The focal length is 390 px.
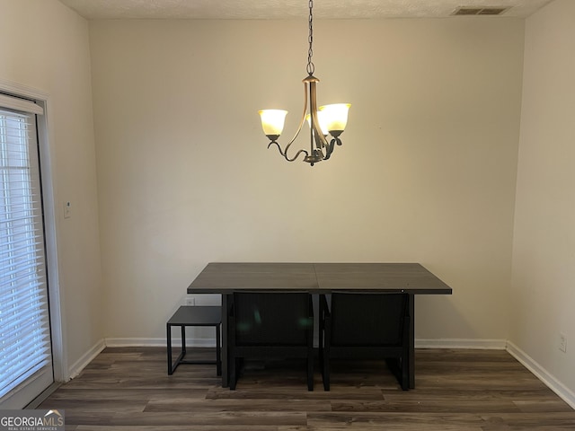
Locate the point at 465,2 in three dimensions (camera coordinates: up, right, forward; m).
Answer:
(1.53, 1.28, 2.79)

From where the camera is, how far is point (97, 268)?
328 cm

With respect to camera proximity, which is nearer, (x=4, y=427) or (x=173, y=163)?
(x=4, y=427)

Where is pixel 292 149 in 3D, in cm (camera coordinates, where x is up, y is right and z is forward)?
(55, 4, 321)

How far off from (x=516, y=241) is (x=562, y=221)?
575mm

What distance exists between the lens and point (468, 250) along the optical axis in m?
3.27

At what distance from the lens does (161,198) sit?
3.27 metres

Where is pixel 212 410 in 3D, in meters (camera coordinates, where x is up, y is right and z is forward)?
(-1.25, -0.48, 2.49)

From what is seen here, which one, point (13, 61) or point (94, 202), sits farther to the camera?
point (94, 202)

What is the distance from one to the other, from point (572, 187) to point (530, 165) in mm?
509

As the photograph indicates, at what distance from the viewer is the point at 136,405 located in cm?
255

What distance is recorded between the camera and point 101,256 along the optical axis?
332 cm

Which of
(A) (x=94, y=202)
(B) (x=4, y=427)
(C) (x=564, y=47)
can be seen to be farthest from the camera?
(A) (x=94, y=202)

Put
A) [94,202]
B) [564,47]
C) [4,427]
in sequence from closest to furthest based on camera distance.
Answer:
[4,427] → [564,47] → [94,202]

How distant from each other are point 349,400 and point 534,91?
268 centimetres

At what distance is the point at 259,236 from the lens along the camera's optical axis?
10.8 feet

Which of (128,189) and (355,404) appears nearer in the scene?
(355,404)

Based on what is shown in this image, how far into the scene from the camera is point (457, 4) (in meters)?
2.82

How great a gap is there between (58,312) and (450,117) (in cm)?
333

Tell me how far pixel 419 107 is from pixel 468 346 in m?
2.08

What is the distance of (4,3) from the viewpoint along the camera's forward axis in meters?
2.22

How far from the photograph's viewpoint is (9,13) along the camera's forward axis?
2260 mm

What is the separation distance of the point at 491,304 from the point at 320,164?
189cm
